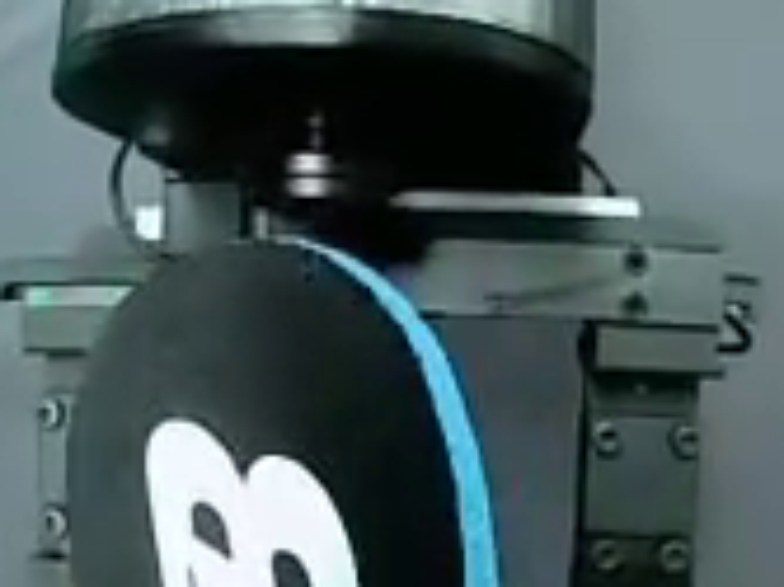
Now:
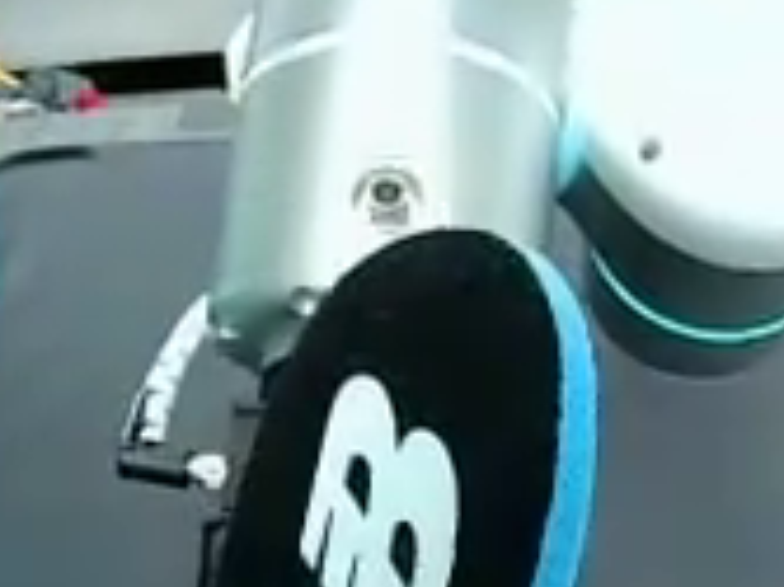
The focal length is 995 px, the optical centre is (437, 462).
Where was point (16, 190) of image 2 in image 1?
out of view
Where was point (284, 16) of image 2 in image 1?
out of view
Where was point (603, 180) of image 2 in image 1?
out of view
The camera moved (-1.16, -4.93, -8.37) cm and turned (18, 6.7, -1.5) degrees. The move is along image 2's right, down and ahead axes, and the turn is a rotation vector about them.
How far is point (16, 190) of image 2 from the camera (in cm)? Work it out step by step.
Same point in image 1: out of view, so can't triangulate
Depth ≈ 69.8 cm
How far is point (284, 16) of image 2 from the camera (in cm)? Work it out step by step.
Same point in image 1: out of view, so can't triangulate
Depth ≈ 26.4 cm
